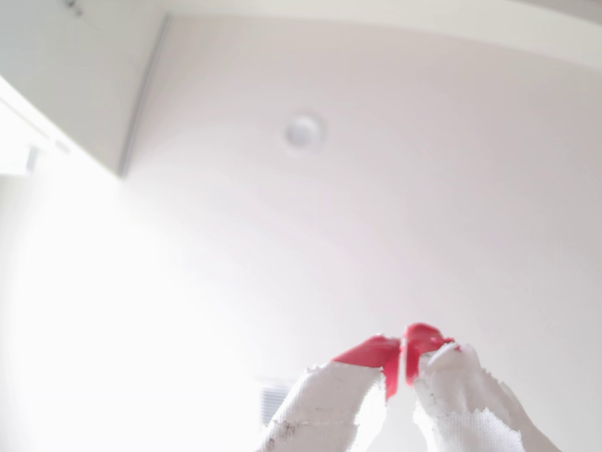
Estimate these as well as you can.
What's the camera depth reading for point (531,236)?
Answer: 100.5 cm
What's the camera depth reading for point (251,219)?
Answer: 105.3 cm
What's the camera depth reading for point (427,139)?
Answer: 106.1 cm
